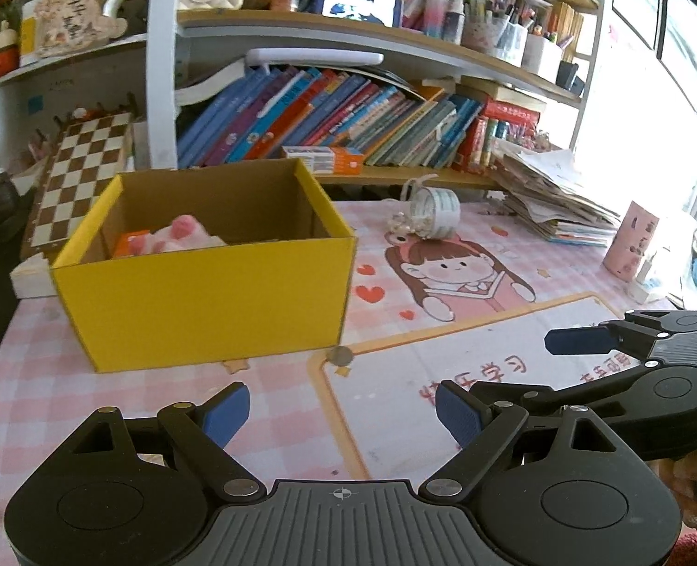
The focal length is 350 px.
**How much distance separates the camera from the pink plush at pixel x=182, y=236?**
270 millimeters

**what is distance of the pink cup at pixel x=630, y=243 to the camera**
538 millimeters

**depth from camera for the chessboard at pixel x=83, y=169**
389 millimeters

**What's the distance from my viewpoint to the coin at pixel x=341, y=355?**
324 millimeters

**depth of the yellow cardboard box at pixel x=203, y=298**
248 millimeters

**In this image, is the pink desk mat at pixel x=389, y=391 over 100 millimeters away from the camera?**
yes

